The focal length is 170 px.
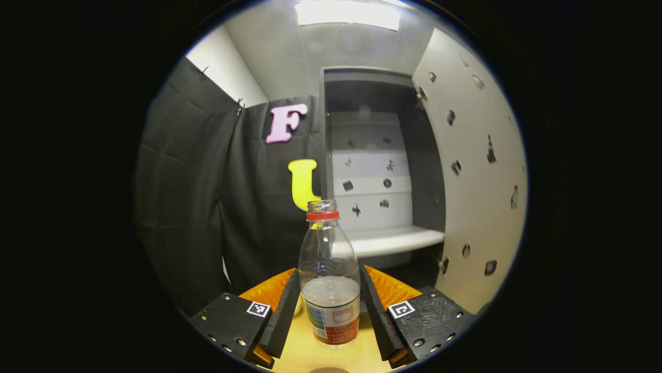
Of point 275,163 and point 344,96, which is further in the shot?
point 275,163

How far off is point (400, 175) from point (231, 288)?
1342 millimetres

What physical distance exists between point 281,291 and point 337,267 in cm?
5.1

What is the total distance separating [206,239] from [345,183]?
907 millimetres

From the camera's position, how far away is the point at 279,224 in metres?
0.83

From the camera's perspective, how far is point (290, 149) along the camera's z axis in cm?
93.5

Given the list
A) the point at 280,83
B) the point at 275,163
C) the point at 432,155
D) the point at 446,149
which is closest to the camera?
the point at 446,149

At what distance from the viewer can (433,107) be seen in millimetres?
367

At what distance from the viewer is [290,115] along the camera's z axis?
1.02m

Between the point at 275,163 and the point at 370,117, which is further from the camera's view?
the point at 275,163

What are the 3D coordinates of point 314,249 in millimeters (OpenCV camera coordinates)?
(-12, 55, 121)

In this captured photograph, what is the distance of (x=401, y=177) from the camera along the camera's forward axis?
649mm

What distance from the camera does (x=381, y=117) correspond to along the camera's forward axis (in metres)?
0.70

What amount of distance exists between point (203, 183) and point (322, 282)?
1.08 meters

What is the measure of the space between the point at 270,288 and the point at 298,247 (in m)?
0.77

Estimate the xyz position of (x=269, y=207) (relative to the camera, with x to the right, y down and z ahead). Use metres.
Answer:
(-0.330, 0.123, 0.848)

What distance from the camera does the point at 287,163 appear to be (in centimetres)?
91.2

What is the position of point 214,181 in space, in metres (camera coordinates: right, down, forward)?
(-0.770, -0.049, 0.900)

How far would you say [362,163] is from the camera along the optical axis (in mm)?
671

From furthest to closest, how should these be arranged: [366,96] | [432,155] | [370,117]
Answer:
[370,117] > [366,96] > [432,155]

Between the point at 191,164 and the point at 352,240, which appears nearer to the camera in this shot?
the point at 352,240

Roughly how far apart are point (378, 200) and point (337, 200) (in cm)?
16.8

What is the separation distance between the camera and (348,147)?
0.69m
